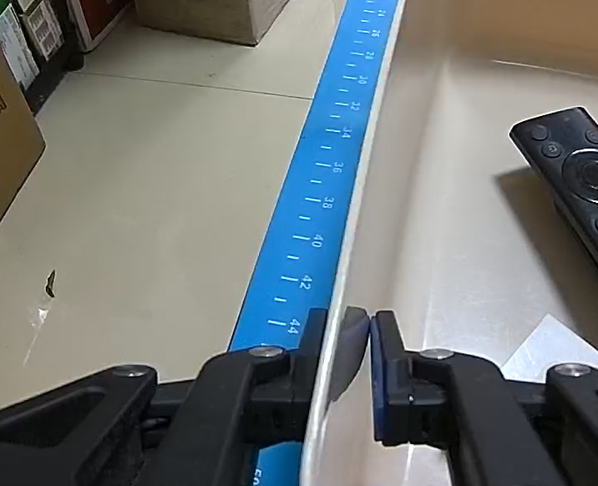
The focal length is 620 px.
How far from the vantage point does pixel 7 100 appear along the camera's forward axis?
79.9 centimetres

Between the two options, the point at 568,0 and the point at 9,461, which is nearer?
the point at 9,461

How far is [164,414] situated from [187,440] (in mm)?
15

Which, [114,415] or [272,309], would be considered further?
[272,309]

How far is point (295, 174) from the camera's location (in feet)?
0.89

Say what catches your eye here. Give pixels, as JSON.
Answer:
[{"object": "blue mat", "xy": [353, 95]}]

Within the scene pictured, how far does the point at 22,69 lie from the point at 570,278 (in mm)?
914

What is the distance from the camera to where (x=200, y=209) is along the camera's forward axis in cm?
84.7

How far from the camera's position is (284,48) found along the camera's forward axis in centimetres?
102.7

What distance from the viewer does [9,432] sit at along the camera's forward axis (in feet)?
0.25

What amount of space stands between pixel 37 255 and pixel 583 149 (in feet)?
2.49

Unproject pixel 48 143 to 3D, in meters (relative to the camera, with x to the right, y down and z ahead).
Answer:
(-0.401, -0.150, 0.930)

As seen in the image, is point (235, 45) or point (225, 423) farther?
point (235, 45)

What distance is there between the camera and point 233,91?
38.32 inches

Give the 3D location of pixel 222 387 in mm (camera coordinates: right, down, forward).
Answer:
(-11, 21, 89)

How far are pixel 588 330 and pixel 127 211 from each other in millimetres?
730

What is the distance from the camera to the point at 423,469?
0.18 m

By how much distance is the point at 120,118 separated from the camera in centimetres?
95.4
